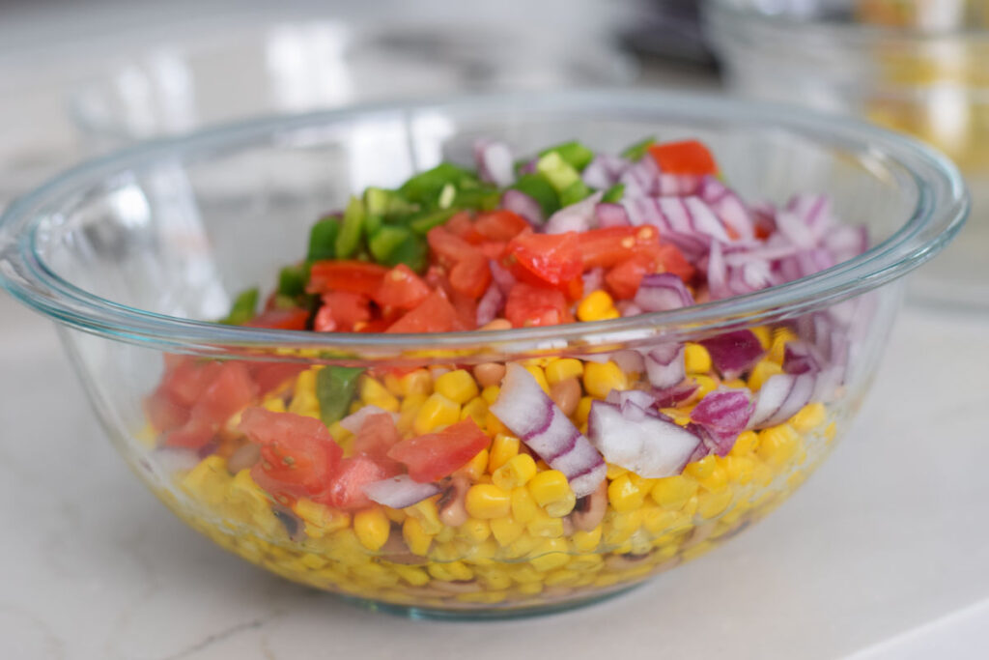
<question>what depth is the sliced red onion at x=548, y=430 at
A: 377 millimeters
B: 240 millimeters
C: 594 millimeters</question>
<answer>A</answer>
<question>From where this photo was taken, how far away is the diced tomato at x=440, y=450?
A: 648 millimeters
B: 129 millimeters
C: 378 millimeters
D: 221 millimeters</question>
<answer>C</answer>
<question>Range to the chopped green pepper at x=335, y=390?
A: 3437 millimeters
B: 800 millimeters
C: 386 millimeters
D: 1658 millimeters</question>
<answer>C</answer>
<question>What distance is pixel x=372, y=495 from the camera at?
A: 604 millimeters
B: 240 millimeters
C: 960 millimeters
D: 381 millimeters</question>
<answer>D</answer>
<question>Quick one: depth of pixel x=116, y=423?
A: 275 millimeters
B: 432 millimeters</question>
<answer>B</answer>
<question>Give me the depth of pixel x=262, y=484.
A: 270 millimeters
B: 128 millimeters
C: 392 millimeters
D: 186 millimeters</question>
<answer>C</answer>
<question>distance from camera to pixel x=441, y=345?
A: 361 millimeters
B: 1616 millimeters
C: 763 millimeters
D: 3423 millimeters</question>
<answer>A</answer>
